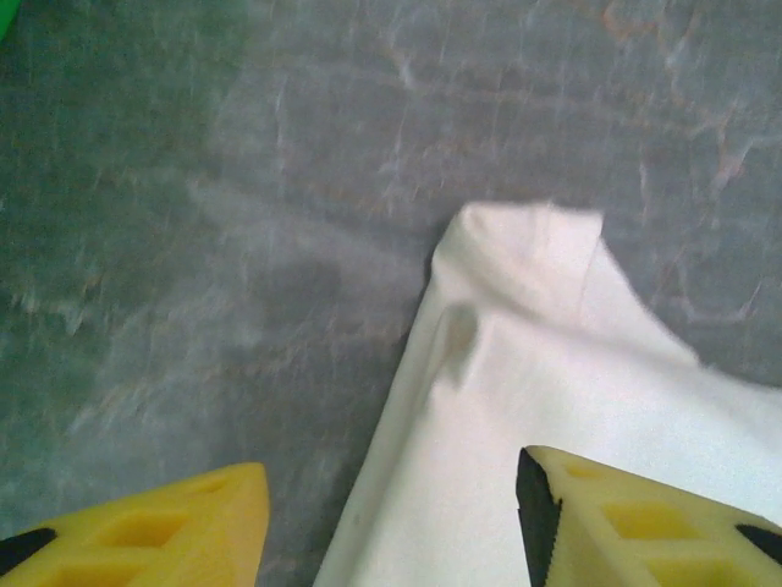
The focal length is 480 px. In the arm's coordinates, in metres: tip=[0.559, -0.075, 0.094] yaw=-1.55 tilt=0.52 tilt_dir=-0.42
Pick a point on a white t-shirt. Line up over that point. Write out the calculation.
White t-shirt: at (535, 347)
Where the gripper would land: (343, 399)
Gap right in the image ~ 0.061 m
Gap up in the image ~ 0.018 m
Image right, in the arm's axes = (cos(yaw), sin(yaw)) = (cos(-1.55), sin(-1.55)) = (0.021, -1.000)
Image up, in the arm's axes = (-sin(yaw), cos(yaw)) = (1.000, 0.021)
Move = gap right * image right + gap up * image up = 0.061 * (0.021, -1.000) + 0.018 * (1.000, 0.021) = (0.019, -0.061) m
Goal = tip + move = (0.559, -0.075) + (0.019, -0.061) = (0.578, -0.136) m
Length of the move = sqrt(0.019**2 + (-0.061)**2) = 0.064 m
Lined up already (within 0.02 m)? 0.064 >= 0.02, so no
